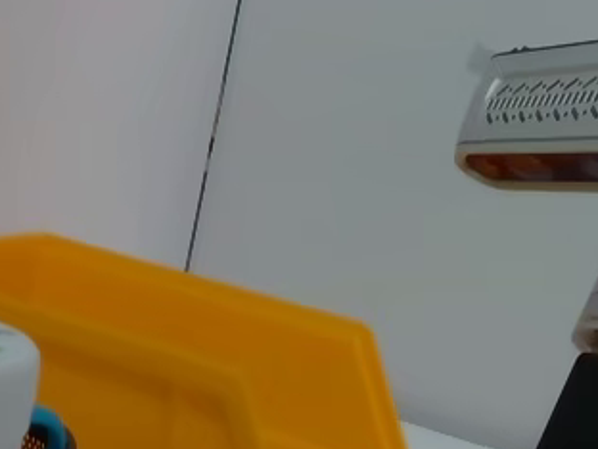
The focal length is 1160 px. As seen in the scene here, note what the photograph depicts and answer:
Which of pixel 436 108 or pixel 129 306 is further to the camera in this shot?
pixel 436 108

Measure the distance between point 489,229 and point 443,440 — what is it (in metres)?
0.15

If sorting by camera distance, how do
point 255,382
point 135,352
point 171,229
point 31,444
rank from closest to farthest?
1. point 31,444
2. point 135,352
3. point 255,382
4. point 171,229

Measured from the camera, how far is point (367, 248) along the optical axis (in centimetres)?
86.7

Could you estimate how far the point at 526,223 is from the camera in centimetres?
82.7

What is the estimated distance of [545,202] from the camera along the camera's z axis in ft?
2.69

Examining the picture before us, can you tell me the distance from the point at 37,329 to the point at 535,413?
0.49 m

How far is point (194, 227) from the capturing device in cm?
91.1

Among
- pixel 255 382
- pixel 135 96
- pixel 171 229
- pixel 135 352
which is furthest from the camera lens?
pixel 171 229

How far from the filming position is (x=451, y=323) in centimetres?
84.8

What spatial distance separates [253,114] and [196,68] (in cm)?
6.4

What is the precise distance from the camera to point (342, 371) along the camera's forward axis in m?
0.53

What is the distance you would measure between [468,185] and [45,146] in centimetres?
30.8

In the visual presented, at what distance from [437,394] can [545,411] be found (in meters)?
0.08

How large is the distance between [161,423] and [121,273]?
0.533ft

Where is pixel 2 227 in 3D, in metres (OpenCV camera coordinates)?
(-0.172, 0.002, 0.677)

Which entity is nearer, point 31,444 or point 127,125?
point 31,444

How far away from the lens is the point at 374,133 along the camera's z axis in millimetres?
859

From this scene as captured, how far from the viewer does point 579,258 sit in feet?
2.68

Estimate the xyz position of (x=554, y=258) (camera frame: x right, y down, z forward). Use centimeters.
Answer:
(17.9, 2.4, 82.2)

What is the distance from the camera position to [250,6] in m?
0.89

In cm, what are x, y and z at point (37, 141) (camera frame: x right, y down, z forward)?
(-15.4, -4.9, 68.7)
